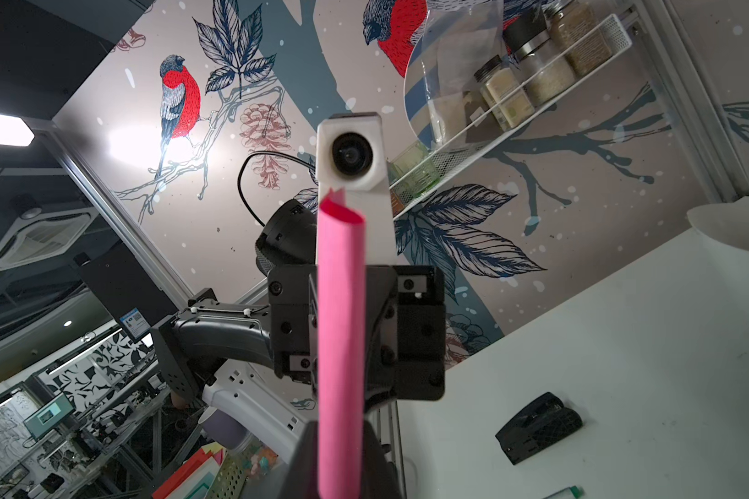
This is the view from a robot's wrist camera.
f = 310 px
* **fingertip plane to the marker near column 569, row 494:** 14.1 centimeters.
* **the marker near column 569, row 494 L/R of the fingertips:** Right.
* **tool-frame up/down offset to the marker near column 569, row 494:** 29.1 centimeters down.
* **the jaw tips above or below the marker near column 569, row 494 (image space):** Above.
